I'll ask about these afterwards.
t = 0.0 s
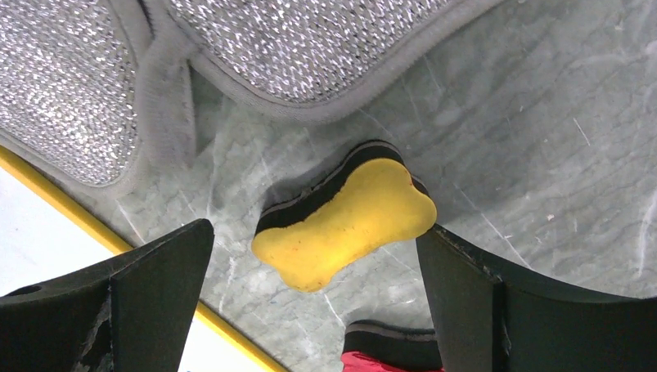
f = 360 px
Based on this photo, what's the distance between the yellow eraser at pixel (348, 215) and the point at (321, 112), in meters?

0.04 m.

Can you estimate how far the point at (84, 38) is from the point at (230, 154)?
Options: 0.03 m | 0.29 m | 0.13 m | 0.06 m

0.06 m

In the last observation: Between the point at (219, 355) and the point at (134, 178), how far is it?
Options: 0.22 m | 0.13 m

0.13 m

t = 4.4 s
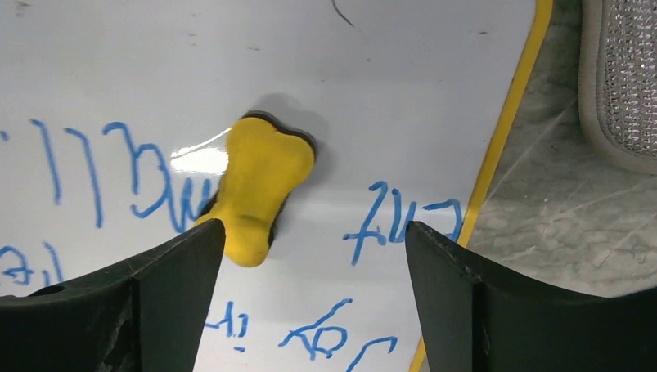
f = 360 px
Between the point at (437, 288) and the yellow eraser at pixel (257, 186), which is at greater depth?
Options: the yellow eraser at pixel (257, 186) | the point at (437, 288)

the yellow eraser at pixel (257, 186)

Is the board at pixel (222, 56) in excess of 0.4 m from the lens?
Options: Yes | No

No

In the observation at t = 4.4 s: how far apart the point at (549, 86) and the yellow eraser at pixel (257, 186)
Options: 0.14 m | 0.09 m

0.14 m

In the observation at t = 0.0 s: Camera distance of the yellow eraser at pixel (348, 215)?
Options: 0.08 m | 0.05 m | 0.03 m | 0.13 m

0.13 m

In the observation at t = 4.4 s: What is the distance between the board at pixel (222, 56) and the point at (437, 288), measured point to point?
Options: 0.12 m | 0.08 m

0.12 m

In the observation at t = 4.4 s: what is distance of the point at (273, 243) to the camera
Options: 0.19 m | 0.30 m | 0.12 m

0.19 m

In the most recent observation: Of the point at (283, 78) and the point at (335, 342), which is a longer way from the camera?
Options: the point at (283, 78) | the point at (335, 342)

the point at (335, 342)

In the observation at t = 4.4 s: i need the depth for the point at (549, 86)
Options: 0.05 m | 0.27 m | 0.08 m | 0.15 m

0.15 m

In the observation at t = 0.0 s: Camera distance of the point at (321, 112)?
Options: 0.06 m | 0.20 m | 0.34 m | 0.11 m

0.11 m

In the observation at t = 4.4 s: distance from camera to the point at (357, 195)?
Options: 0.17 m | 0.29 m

0.17 m

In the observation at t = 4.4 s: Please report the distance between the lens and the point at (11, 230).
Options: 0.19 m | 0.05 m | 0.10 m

0.19 m

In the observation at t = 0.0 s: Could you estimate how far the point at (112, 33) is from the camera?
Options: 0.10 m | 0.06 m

0.10 m

